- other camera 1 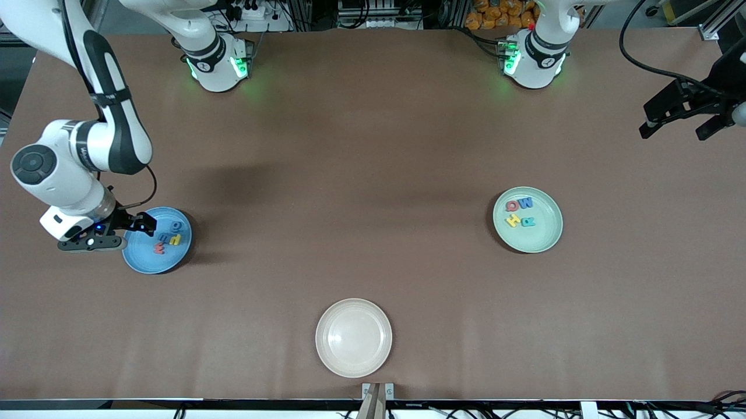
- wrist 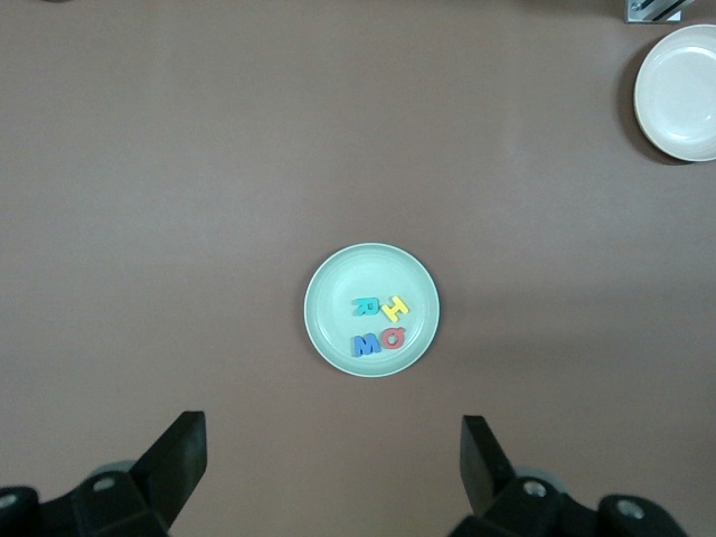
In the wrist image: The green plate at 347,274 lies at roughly 657 mm from the camera.
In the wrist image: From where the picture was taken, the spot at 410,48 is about 648 mm away.
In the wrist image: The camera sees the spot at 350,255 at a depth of 647 mm.
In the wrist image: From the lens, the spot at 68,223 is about 642 mm away.
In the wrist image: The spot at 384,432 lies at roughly 675 mm from the camera.
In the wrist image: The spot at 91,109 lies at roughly 635 mm from the camera.
